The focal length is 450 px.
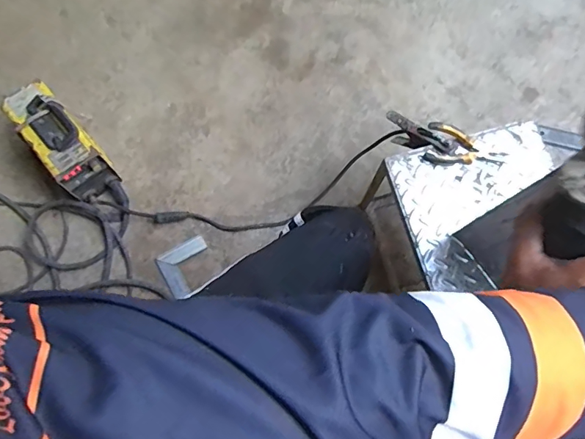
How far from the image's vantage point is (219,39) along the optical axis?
1.209 metres

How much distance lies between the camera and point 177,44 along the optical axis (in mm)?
1189

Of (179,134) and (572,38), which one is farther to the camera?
(572,38)

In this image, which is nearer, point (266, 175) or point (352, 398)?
point (352, 398)

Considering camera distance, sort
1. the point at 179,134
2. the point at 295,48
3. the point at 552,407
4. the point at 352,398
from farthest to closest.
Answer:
the point at 295,48 > the point at 179,134 > the point at 552,407 > the point at 352,398

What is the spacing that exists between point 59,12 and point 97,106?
0.282m

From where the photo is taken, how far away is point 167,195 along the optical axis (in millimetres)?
1099

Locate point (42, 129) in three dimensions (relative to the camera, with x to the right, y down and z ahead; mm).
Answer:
(-503, -181, 932)

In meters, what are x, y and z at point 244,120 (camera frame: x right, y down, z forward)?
(-0.125, -0.260, 1.201)

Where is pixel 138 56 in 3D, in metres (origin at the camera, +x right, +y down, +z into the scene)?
(-0.394, -0.416, 1.176)

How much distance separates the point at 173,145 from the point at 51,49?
1.384 feet

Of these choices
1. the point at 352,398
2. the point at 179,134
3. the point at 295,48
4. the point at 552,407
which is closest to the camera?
the point at 352,398

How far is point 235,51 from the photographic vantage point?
1.211 meters

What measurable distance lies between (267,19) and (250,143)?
367 millimetres

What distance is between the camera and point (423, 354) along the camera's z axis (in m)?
0.199

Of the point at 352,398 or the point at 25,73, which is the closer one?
the point at 352,398

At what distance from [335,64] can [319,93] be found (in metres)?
0.094

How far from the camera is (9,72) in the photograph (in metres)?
1.163

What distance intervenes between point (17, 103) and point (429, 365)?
3.335 feet

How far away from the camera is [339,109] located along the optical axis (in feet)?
3.866

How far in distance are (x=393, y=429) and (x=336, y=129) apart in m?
1.025

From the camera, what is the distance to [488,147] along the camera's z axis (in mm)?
830

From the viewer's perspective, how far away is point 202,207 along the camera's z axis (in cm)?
111.2
